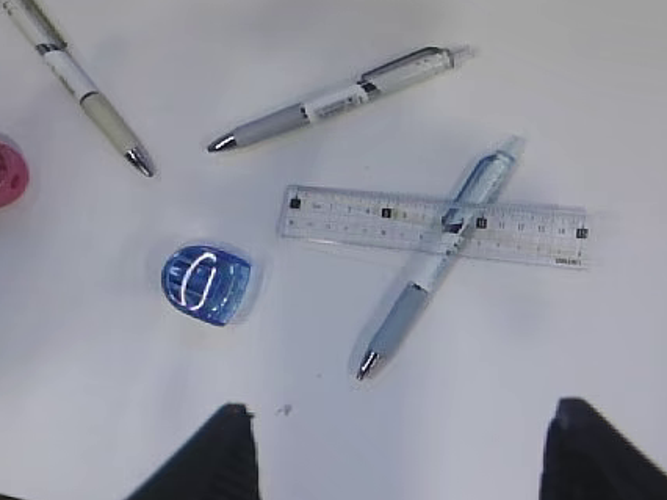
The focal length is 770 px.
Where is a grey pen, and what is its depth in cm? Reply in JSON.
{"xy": [14, 0], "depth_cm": 42.2}
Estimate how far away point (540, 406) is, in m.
0.385
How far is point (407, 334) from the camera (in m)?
0.393
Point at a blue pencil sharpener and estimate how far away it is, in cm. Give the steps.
Position in the image: (205, 279)
Edges: (165, 267), (244, 297)
Span in the image = √((244 − 165)² + (297 − 267)²) = 85 px
True span ≈ 4.1 cm
Distance from the camera = focal length × true span ÷ span in the image = 770 × 4.1 ÷ 85 = 37.1 cm
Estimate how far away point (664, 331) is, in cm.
38.7
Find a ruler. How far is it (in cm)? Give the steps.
Position in the image: (536, 235)
Edges: (282, 209), (589, 239)
Span in the image = √((589 − 282)² + (239 − 209)²) = 308 px
True span ≈ 16.1 cm
Distance from the camera = focal length × true span ÷ span in the image = 770 × 16.1 ÷ 308 = 40.3 cm
